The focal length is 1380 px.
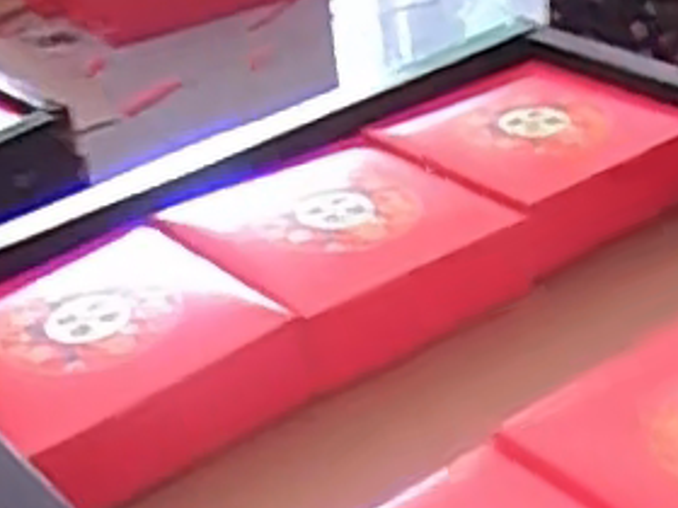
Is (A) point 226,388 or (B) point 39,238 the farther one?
(B) point 39,238

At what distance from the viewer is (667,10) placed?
1372mm

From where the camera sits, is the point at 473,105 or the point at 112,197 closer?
the point at 112,197

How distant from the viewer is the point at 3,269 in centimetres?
65.9

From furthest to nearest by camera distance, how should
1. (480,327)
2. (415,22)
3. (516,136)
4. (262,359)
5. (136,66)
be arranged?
(415,22) > (136,66) > (516,136) > (480,327) > (262,359)

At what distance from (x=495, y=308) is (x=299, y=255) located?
0.100 m

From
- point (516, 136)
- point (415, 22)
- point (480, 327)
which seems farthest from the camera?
point (415, 22)

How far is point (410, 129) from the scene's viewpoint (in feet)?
2.456

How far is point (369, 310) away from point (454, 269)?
61 mm

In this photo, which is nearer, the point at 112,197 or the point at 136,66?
the point at 112,197

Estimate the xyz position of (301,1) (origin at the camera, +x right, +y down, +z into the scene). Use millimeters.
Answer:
(-67, -454, 2480)

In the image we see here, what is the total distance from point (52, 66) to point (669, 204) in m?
1.701

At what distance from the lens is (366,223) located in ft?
2.155

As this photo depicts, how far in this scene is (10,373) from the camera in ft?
1.866

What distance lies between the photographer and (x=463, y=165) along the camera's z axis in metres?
0.702

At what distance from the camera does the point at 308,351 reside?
1.923 feet

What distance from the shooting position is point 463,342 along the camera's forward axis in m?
0.639

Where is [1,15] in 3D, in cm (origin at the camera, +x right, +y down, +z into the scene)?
(-58.5, -41.3, 239.8)

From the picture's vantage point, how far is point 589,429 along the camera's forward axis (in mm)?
526

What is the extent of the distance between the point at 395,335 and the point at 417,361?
16 mm

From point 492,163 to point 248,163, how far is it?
12.6 cm

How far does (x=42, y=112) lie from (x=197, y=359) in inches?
31.58

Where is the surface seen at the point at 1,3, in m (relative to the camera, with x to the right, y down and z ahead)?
(-0.596, -0.442, 2.442)
